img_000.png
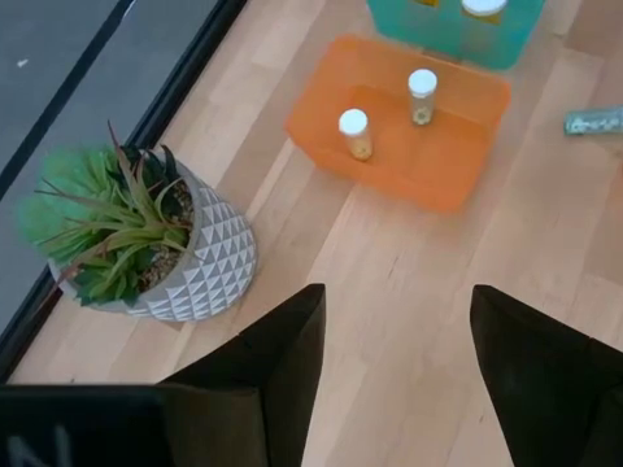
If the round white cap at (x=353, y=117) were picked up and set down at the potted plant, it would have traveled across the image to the left.
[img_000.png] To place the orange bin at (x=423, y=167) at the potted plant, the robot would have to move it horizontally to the left in the image.
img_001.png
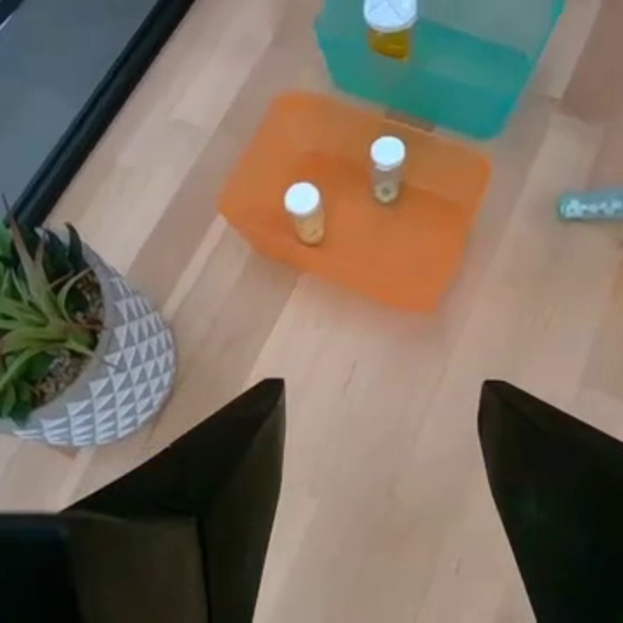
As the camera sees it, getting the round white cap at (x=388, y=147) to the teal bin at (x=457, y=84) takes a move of 5.8 cm right, 5.7 cm up and 1.7 cm forward.
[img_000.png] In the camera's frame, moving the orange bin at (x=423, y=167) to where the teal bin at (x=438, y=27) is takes 1.6 cm right, 14.8 cm up and 0.1 cm forward.
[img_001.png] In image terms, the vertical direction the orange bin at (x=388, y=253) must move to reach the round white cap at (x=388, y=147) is up.
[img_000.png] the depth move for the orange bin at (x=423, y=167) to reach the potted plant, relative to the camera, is closer
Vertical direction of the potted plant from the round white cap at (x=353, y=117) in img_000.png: down
